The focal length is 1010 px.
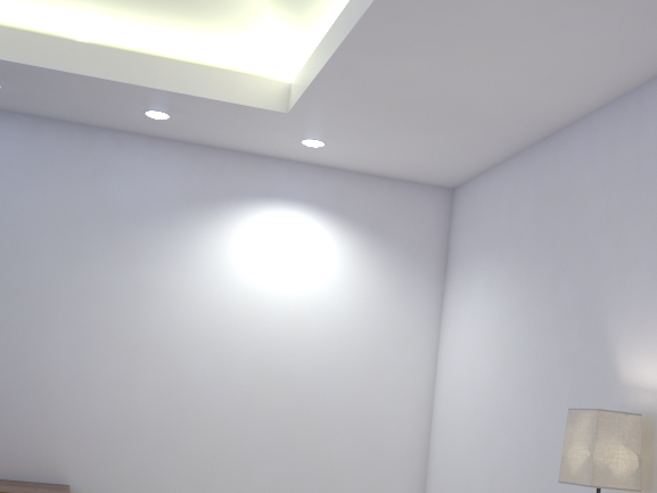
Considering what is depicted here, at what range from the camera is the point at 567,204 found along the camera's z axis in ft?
14.8

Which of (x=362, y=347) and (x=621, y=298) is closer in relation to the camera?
(x=621, y=298)

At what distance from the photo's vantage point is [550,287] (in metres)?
4.53

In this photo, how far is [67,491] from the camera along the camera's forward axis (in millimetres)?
4770

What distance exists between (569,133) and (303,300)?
5.95 ft

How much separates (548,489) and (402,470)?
1510mm

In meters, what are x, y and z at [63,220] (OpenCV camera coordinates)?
(-1.40, -0.13, 5.39)

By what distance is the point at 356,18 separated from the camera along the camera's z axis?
3775mm

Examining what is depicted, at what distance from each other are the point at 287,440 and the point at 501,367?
51.9 inches

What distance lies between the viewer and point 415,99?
14.8 ft

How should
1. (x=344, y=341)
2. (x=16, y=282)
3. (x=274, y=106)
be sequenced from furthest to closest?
(x=344, y=341)
(x=16, y=282)
(x=274, y=106)

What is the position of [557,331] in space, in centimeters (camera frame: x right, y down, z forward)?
(101, 38, 440)

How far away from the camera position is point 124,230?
5.46 metres

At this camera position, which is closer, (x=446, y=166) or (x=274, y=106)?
(x=274, y=106)

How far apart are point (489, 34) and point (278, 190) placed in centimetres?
220

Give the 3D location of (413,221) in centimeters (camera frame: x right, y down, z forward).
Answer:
(50, -14, 589)

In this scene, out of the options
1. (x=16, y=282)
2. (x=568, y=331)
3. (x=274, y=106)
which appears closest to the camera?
(x=568, y=331)

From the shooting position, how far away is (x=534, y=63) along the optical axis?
395 centimetres

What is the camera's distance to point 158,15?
4.76 m

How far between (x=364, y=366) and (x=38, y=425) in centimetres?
179

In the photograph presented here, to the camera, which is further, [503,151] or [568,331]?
[503,151]

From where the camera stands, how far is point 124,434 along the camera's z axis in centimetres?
529

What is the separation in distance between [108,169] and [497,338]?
2.25 metres
